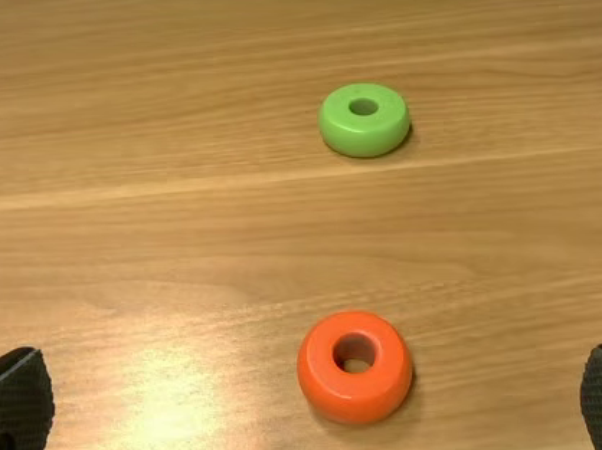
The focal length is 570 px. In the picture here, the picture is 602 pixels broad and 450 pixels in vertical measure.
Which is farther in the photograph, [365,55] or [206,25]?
[206,25]

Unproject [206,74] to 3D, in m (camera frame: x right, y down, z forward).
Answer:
(-0.066, -0.106, 0.388)

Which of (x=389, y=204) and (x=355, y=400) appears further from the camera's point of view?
(x=389, y=204)

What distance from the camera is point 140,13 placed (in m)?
0.456

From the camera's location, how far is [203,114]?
0.355 meters

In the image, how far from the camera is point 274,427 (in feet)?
0.711

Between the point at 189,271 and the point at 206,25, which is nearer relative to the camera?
the point at 189,271

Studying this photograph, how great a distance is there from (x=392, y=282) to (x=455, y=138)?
112 millimetres

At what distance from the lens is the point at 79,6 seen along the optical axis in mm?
473

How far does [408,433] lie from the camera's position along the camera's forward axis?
0.212 m

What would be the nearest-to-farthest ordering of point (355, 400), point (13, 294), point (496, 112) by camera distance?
point (355, 400) → point (13, 294) → point (496, 112)

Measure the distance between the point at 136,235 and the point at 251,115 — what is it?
0.110 meters

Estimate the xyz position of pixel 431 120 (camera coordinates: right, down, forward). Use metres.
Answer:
(0.079, -0.064, 0.338)

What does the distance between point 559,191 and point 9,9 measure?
0.464m

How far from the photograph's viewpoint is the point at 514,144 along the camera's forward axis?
0.318m

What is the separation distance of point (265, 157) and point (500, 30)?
0.706 feet

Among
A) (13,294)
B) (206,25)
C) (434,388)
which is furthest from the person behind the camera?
(206,25)

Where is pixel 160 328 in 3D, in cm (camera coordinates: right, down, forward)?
(-6.1, 4.5, 24.9)

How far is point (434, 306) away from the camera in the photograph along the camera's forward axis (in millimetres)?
248

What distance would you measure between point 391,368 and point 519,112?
204 millimetres

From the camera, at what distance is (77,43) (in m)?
0.427

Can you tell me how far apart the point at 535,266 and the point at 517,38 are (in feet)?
0.703

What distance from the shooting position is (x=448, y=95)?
354mm
